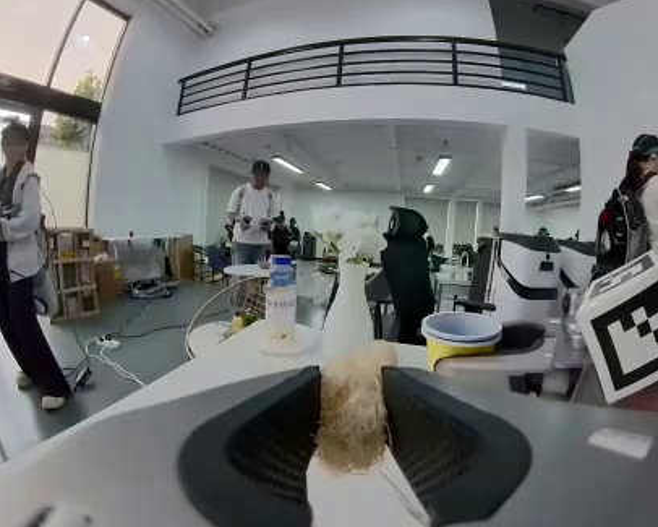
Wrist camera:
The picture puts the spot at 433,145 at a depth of three hundred forty-nine centimetres.
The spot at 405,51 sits two hundred forty-five centimetres from the camera.
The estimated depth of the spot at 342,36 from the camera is two hundred sixty-six centimetres.
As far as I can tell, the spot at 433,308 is one hundred thirty-one centimetres from the camera.
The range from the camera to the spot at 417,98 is two hundred thirty-nine centimetres.
